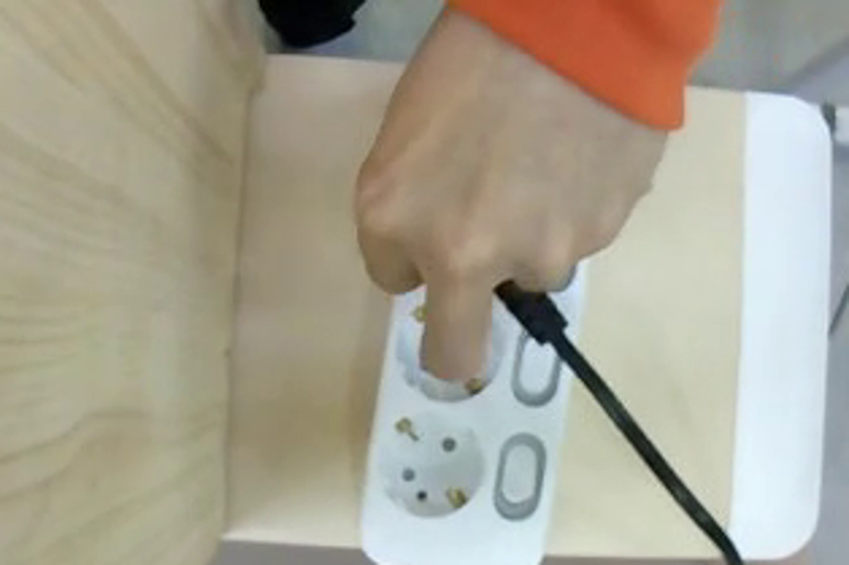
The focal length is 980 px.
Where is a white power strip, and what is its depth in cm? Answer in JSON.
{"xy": [458, 455], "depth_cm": 35.0}
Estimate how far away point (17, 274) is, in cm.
15.6
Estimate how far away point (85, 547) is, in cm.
19.9
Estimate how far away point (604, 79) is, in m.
0.264
